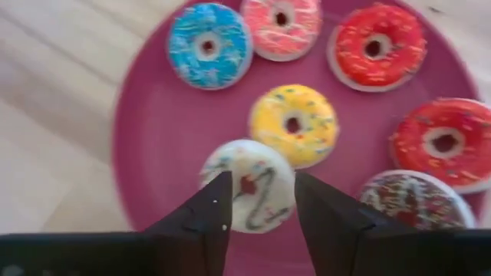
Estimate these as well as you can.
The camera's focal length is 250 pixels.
Weighing the magenta dish against the yellow donut at (294, 103) for camera distance, the nearer is the yellow donut.
A grasp on the yellow donut at (294, 103) requires a jaw opening of about 4.7 cm.
In the real scene, the blue donut at (210, 39) and the pink donut at (284, 21) are separated by 4.6 cm, point to point.
The segment joining the red donut at (440, 139) and the magenta dish at (178, 119) has a length of 14.6 cm.
